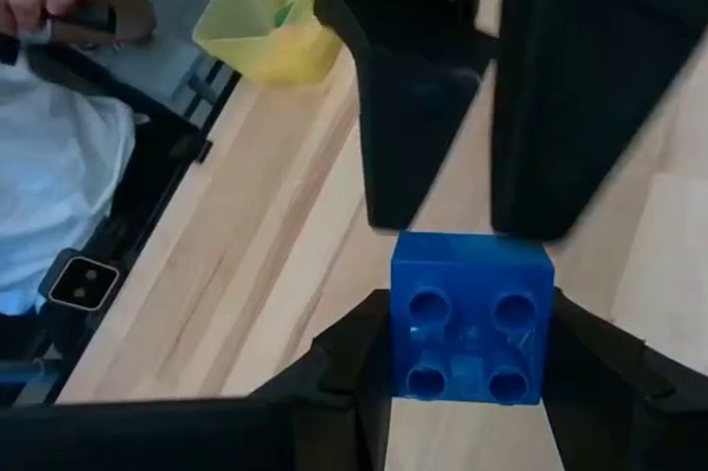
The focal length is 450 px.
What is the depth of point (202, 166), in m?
0.453
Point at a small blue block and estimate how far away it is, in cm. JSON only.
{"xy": [472, 281], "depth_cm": 8.5}
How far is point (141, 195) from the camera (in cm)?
47.8
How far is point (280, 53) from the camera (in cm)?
40.1
